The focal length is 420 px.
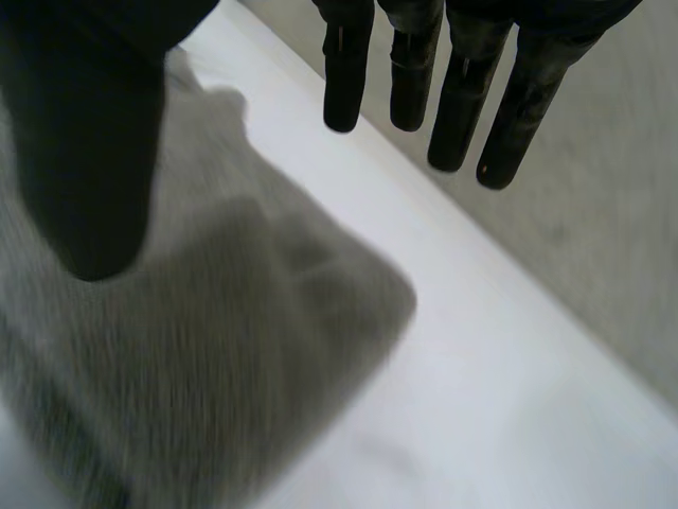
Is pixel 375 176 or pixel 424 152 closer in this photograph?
pixel 375 176

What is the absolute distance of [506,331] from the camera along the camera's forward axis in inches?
15.87

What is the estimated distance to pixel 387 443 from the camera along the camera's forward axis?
20.9 centimetres

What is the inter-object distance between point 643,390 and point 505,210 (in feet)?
1.00

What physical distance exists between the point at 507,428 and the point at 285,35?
79.8 centimetres

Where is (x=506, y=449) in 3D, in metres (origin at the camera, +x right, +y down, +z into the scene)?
(0.109, 0.126, 0.263)

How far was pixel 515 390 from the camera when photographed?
12.80 inches

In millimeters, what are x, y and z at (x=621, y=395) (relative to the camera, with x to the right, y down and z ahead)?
(336, 169, 485)

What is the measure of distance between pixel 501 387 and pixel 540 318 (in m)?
0.23

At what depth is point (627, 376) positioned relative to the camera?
56.1 cm

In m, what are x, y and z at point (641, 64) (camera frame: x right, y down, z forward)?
(0.392, -0.239, 0.529)

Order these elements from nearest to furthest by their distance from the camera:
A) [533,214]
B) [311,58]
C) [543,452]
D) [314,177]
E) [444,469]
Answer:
1. [444,469]
2. [543,452]
3. [314,177]
4. [533,214]
5. [311,58]

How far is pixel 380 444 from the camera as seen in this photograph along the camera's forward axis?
20.6cm

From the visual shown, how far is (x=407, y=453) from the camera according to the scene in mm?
211

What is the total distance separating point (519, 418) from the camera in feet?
0.98

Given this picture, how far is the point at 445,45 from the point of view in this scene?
655 millimetres

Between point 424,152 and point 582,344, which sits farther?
point 424,152

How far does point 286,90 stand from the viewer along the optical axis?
0.56 meters

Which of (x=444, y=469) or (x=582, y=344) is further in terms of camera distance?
(x=582, y=344)

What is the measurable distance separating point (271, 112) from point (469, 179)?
0.35 meters

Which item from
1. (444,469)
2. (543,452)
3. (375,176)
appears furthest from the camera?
(375,176)

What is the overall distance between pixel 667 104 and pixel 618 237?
0.570 ft

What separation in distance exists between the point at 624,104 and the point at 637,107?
1.5 centimetres
